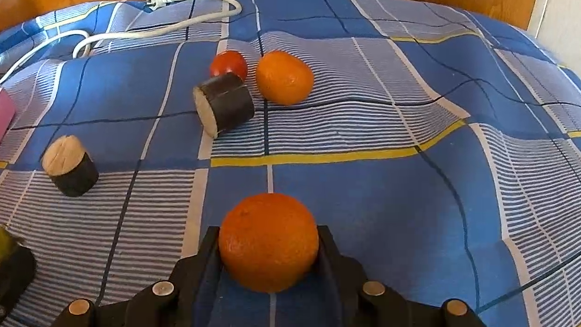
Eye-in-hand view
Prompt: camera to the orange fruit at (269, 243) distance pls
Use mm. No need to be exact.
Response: 95 mm.

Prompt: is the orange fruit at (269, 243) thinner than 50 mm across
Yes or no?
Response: Yes.

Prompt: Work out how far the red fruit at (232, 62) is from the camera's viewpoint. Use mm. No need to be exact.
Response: 200 mm.

